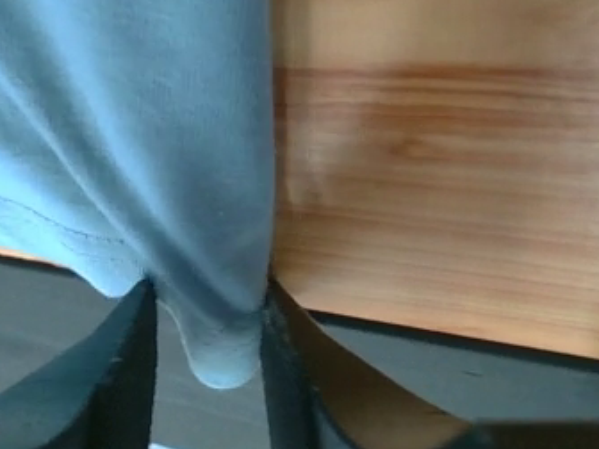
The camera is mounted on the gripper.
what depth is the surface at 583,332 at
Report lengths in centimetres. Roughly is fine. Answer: 13 cm
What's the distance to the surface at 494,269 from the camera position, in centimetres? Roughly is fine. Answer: 12 cm
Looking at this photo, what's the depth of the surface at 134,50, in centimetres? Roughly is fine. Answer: 9 cm
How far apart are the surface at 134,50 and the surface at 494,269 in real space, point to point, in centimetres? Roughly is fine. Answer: 7 cm
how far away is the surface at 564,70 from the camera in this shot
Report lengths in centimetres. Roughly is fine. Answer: 8 cm
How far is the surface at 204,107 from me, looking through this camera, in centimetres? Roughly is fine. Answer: 10 cm
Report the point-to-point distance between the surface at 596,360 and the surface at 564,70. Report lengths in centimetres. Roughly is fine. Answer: 7 cm
